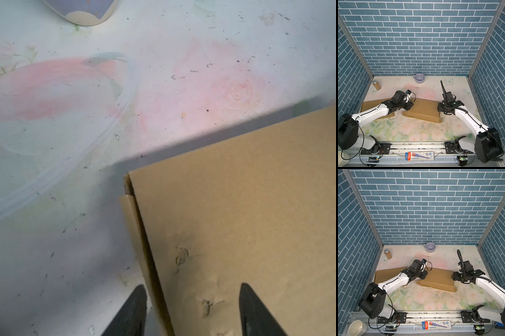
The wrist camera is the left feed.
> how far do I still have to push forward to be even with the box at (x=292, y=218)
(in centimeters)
6.4 cm
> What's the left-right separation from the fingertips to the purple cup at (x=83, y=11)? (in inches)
left 5.0 in
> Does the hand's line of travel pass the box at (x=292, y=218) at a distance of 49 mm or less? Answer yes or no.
no
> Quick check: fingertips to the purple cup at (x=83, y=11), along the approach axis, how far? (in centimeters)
23.2 cm
